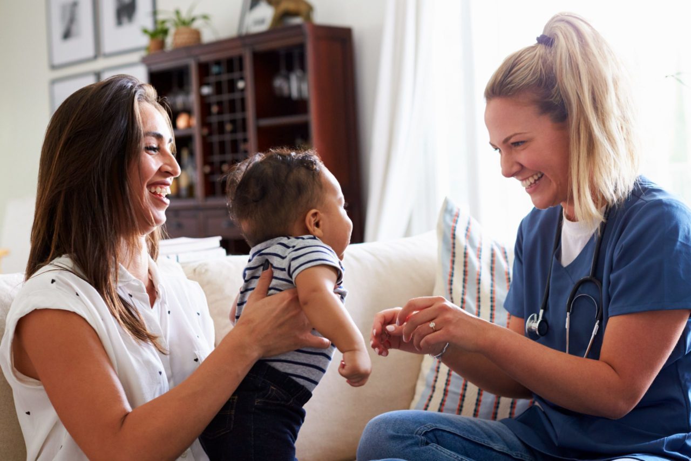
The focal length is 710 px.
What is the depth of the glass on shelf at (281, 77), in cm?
407.4
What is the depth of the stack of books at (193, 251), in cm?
210.2
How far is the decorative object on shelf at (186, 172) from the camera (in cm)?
458.2
